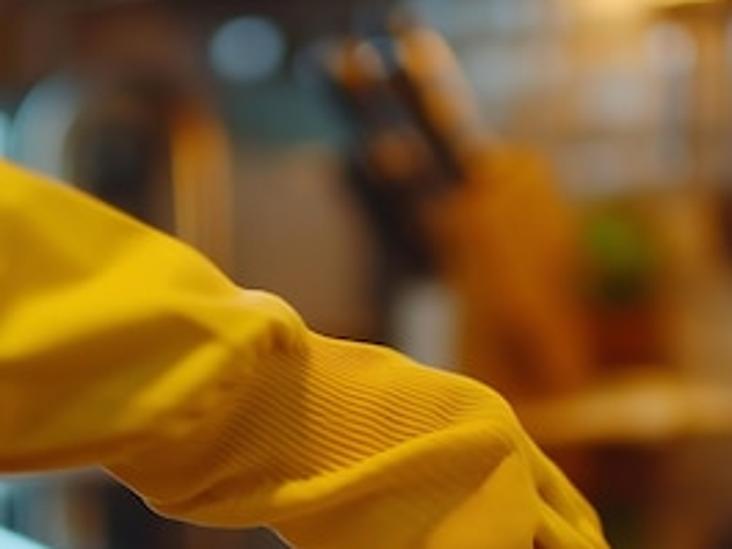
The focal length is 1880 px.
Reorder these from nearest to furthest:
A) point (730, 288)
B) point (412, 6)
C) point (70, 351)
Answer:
point (70, 351), point (730, 288), point (412, 6)

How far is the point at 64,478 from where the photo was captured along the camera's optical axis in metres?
1.33

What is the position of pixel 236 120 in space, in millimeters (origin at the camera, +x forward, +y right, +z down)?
(2022, -140, -166)

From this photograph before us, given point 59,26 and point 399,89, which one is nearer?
point 399,89

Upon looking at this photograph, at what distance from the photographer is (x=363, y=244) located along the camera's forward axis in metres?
1.94

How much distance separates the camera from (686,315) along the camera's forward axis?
1626 mm

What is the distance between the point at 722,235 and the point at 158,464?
1.01 meters

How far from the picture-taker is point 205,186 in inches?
74.9

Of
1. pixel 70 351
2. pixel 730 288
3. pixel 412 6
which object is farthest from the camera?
pixel 412 6

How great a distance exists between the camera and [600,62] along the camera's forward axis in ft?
5.47

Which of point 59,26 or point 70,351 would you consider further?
point 59,26

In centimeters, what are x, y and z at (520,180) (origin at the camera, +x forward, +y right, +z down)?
(165, 14, -8)

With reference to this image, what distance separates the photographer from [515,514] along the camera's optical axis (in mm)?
632

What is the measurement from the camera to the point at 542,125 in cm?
175

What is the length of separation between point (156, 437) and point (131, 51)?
153 centimetres

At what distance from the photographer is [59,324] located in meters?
0.54

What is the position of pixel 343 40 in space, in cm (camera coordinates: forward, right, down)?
(186, -2, -23)

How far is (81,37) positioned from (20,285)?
1.54 m

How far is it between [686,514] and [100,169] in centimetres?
99

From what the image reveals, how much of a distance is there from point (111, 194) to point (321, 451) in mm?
1410

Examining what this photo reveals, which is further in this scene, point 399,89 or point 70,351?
point 399,89

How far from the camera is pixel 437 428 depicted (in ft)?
2.07

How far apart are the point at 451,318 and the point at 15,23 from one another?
26.5 inches
